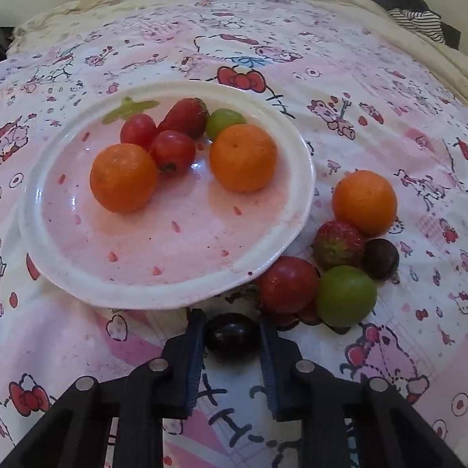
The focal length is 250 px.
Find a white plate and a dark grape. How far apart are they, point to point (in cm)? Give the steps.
White plate: pixel (165, 288), depth ≈ 10.9 cm
Dark grape: pixel (231, 335), depth ≈ 10.7 cm
Gap across the image ≈ 3.7 cm
Depth gap = 10.9 − 10.7 = 0.2 cm
Straight-line distance = √(gap across the image² + depth gap²) = √(3.7² + 0.2²) = 3.7 cm
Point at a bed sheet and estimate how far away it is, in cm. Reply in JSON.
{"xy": [69, 360], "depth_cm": 9.6}
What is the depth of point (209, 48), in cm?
23.5
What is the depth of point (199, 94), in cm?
18.1
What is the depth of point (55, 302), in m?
0.11
